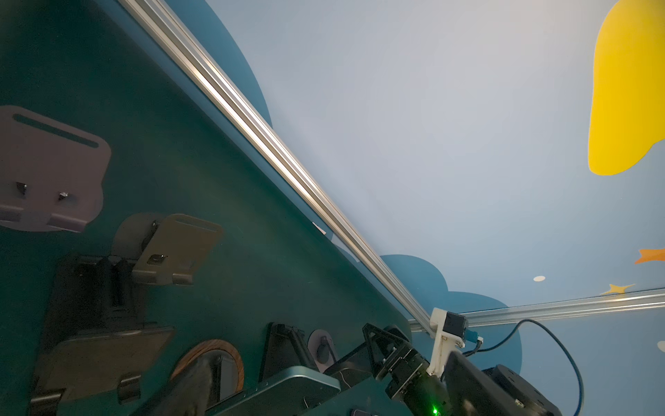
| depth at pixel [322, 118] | 0.38 m |
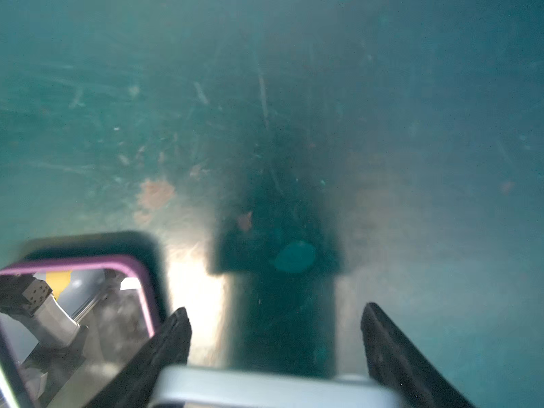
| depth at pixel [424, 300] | 0.12 m |
